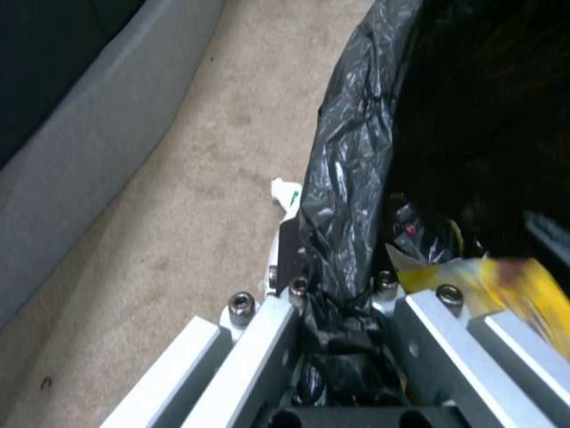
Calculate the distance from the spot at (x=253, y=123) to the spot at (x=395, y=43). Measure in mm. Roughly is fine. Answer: 583 millimetres.
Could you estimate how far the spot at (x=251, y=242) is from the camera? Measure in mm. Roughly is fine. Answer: 525 millimetres.
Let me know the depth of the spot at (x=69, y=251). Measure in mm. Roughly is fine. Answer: 579 millimetres.
